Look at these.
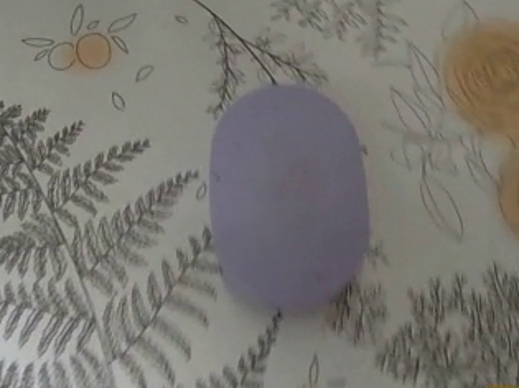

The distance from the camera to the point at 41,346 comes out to 0.175m.
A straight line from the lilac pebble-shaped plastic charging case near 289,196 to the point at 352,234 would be 0.018m long.
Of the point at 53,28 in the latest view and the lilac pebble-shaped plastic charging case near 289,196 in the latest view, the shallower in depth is the lilac pebble-shaped plastic charging case near 289,196 in the latest view.
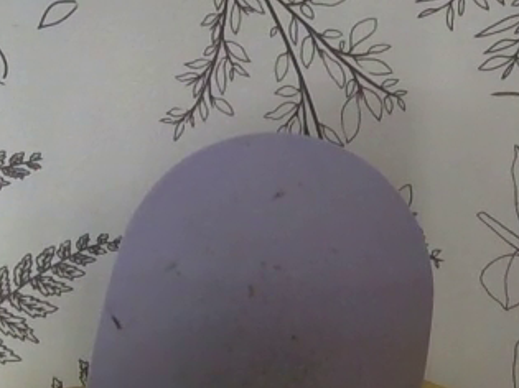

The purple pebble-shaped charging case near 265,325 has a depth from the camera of 0.075m.
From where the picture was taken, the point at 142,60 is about 0.101m away.
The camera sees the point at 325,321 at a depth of 0.076m.
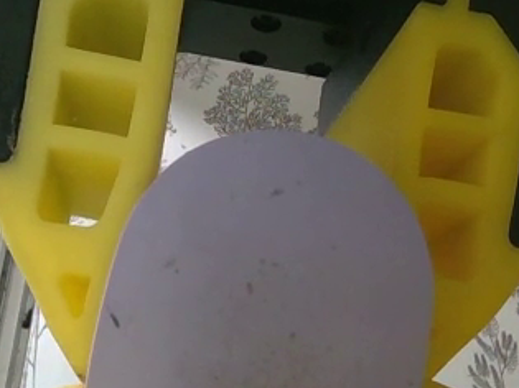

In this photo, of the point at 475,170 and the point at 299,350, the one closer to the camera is the point at 299,350.
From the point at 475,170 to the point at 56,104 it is 0.062m.
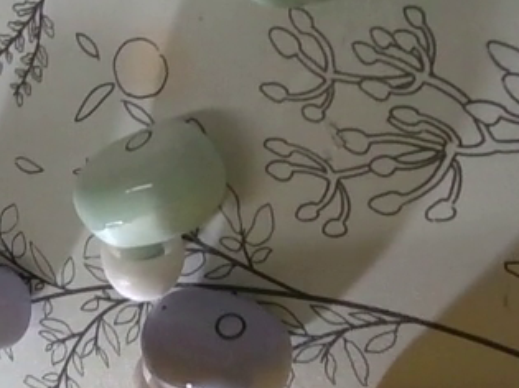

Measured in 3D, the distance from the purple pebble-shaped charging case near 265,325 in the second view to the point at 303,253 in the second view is 0.009m.
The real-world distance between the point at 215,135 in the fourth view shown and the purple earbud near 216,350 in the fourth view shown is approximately 0.030m.
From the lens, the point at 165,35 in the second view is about 0.101m away.
